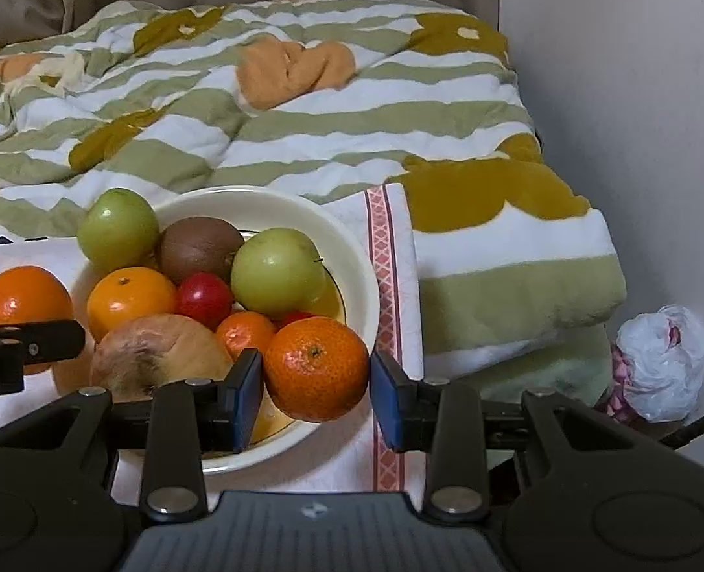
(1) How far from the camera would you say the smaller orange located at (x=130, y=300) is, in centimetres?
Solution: Somewhere near 25 centimetres.
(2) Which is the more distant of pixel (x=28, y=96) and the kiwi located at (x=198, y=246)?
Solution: It would be pixel (x=28, y=96).
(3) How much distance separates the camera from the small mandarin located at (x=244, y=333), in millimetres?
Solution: Looks like 245 millimetres.
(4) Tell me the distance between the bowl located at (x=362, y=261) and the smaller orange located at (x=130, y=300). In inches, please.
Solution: It's about 5 inches.
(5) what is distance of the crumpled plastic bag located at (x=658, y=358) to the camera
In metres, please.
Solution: The depth is 0.54 metres.
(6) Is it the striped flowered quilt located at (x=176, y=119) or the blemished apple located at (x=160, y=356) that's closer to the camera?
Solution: Going with the blemished apple.
